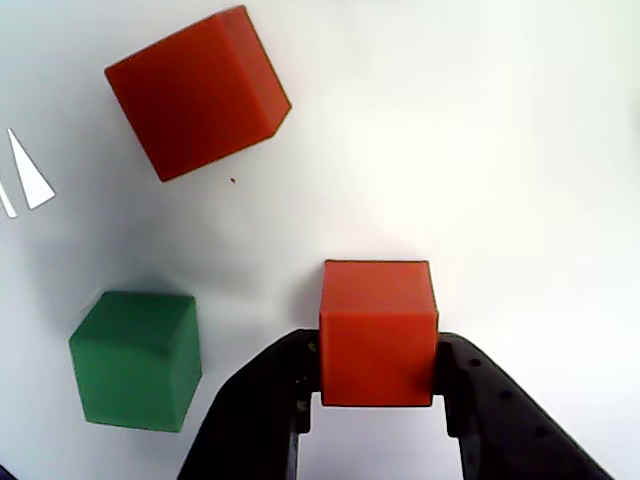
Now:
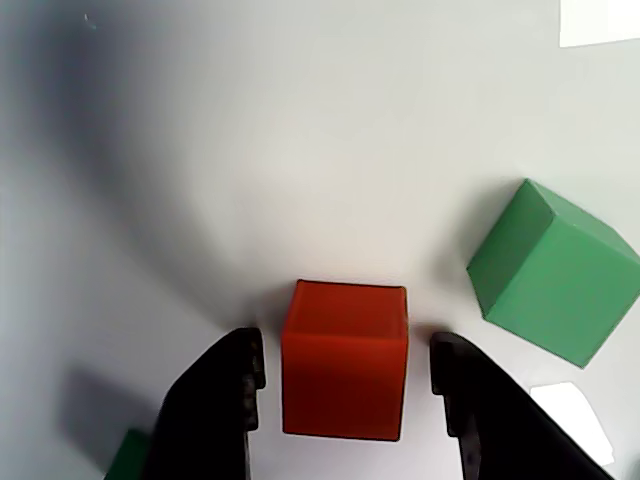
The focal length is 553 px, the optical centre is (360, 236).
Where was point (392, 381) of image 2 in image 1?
moved
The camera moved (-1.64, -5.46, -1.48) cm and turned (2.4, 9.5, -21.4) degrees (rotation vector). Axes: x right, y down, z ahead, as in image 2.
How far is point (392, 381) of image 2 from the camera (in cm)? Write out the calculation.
Same point in image 1: it moved, so can't triangulate
Depth by eye ~ 8.9 cm
